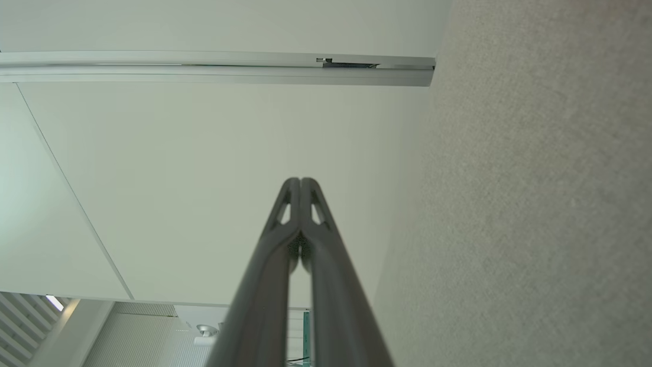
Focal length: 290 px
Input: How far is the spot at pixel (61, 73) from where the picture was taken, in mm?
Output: The camera is 629 mm from the spot at pixel (61, 73).
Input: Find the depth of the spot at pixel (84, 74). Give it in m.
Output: The camera is 0.633 m from the spot at pixel (84, 74).
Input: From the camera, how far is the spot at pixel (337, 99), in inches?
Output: Maybe 27.1 in.
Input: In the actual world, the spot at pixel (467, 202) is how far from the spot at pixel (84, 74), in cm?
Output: Best guess: 84.4 cm.
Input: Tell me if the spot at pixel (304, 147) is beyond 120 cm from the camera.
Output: no
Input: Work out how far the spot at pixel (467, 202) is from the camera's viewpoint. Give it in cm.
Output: Maybe 26.5 cm.
